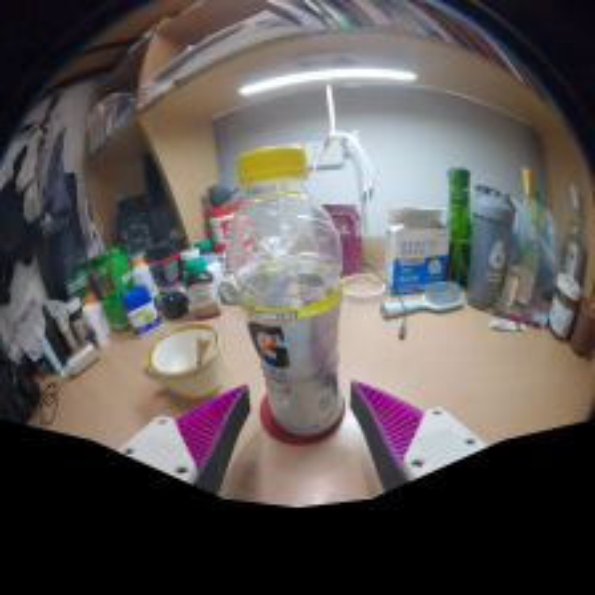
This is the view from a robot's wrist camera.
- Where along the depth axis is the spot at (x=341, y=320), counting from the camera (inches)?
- Approximately 15.0 in.
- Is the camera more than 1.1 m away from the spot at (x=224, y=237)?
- nope
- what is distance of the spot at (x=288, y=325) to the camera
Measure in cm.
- The depth is 12.0 cm.
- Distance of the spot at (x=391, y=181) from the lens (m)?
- Depth: 0.542 m.
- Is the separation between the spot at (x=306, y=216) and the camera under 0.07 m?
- nope
